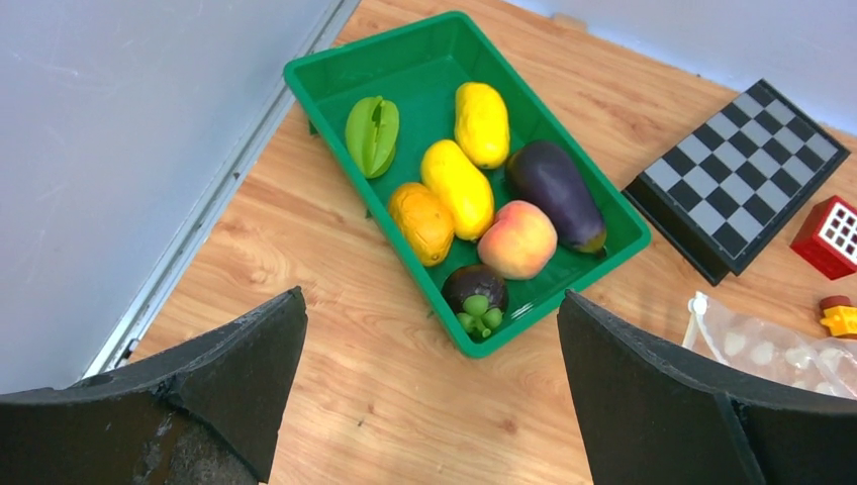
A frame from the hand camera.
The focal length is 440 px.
Q: Answer right or left: where is the eggplant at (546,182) relative to the green fruit at (373,116) in the photo?
A: right
Q: Is the green fruit at (373,116) narrow enough for fingers limited to a 3.4 in opening? Return a boolean.
A: true
